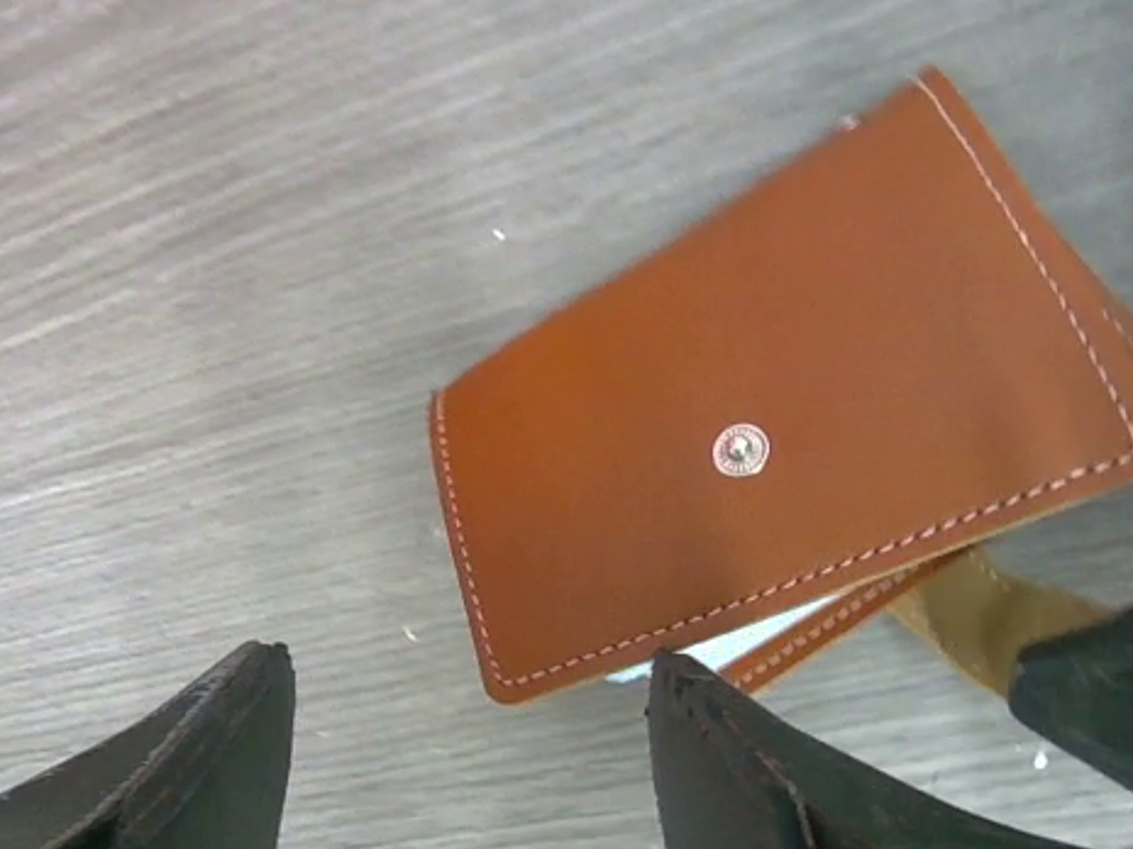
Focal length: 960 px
What is the length of the leather seen at (887, 311) at its widest or tallest, whichever is longer? Give it in inches.
4.2
Range to the leather seen at (887, 311)? Give it in inches.
5.7
